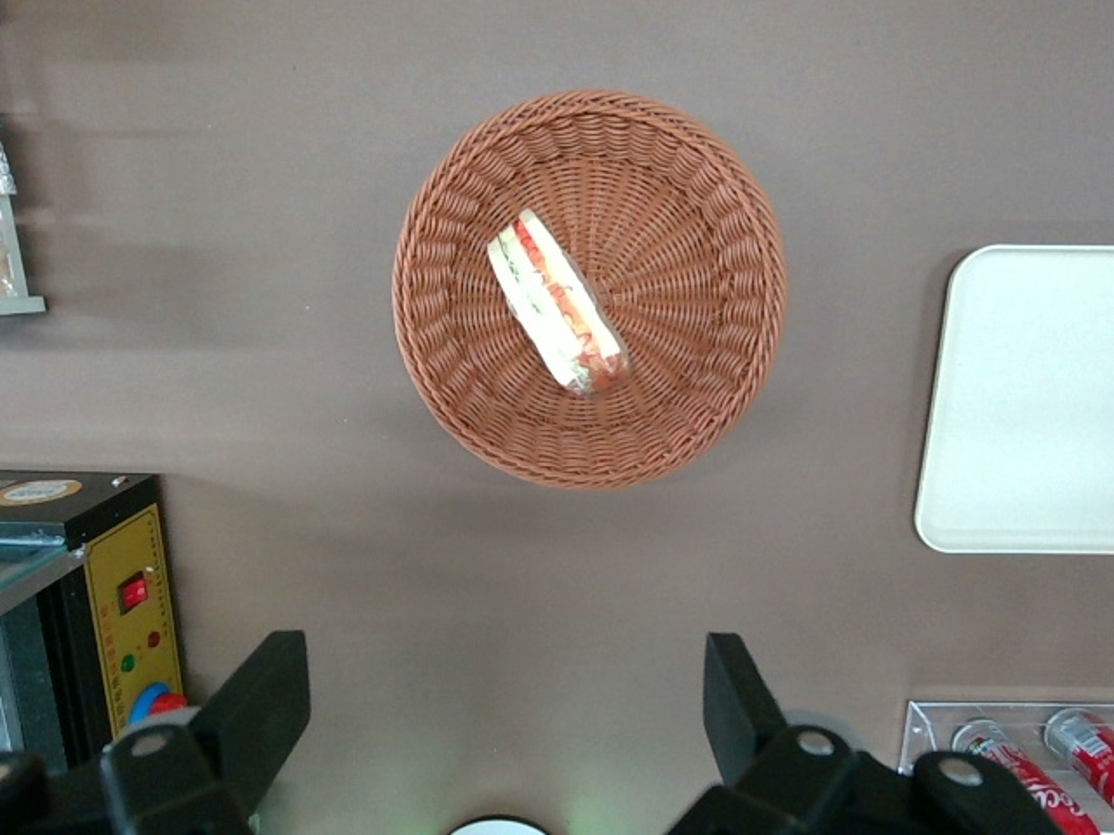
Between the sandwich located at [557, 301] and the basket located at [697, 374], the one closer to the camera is the sandwich.
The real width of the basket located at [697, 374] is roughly 29.1 centimeters.
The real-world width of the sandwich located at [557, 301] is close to 5.3 centimeters.
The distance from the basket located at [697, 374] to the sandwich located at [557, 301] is 15.4 centimeters.
